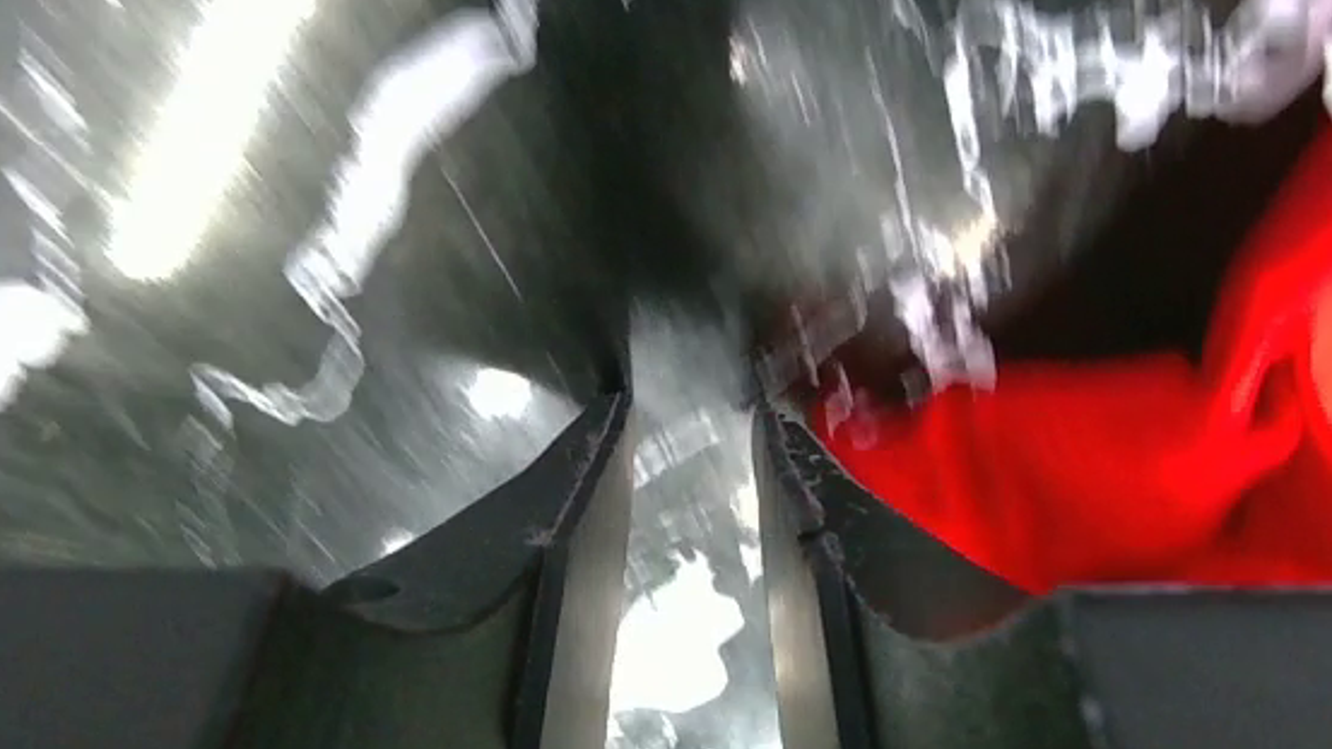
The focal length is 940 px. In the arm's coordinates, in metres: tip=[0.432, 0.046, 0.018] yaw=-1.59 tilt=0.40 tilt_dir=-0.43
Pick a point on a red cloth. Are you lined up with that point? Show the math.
Red cloth: at (1304, 458)
Where the gripper would land: (686, 403)
Gap right in the image: about 0.093 m
Gap up in the image: about -0.001 m
Image right, in the arm's axes = (cos(yaw), sin(yaw)) = (cos(-1.59), sin(-1.59)) = (-0.019, -1.000)
Image up, in the arm's axes = (-sin(yaw), cos(yaw)) = (1.000, -0.019)
Move = gap right * image right + gap up * image up = 0.093 * (-0.019, -1.000) + (-0.001) * (1.000, -0.019) = (-0.003, -0.093) m
Goal = tip + move = (0.432, 0.046) + (-0.003, -0.093) = (0.429, -0.047) m
Length of the move = sqrt((-0.003)^2 + (-0.093)^2) = 0.093 m
Lined up (within 0.02 m)? 0.093 >= 0.02, so no
